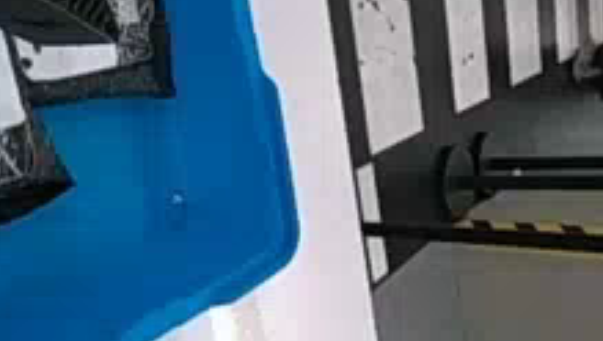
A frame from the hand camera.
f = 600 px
range to the spot at 568,6: 3.990 m.
closer: the spot at 133,149 or the spot at 103,50: The spot at 103,50.
the spot at 15,67-to-spot at 268,188 depth gap: 0.108 m.
depth gap the spot at 535,147 vs the spot at 81,320: 3.171 m.
direct distance the spot at 133,149–the spot at 15,67: 0.116 m.
